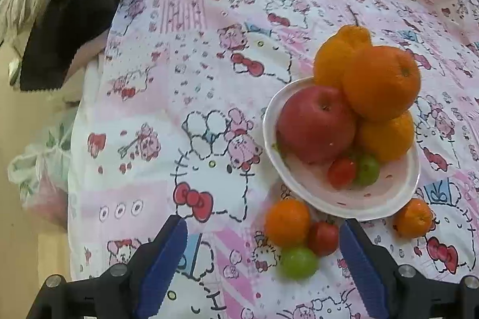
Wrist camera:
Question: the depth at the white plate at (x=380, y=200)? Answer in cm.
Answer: 24.9 cm

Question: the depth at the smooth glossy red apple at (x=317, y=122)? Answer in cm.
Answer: 22.9 cm

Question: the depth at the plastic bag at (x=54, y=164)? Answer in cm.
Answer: 47.9 cm

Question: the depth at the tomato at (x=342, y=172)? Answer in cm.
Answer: 24.7 cm

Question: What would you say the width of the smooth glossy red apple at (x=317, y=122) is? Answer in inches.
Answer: 3.2 in

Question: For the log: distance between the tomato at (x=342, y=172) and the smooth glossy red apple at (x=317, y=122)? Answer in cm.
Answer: 6.1 cm

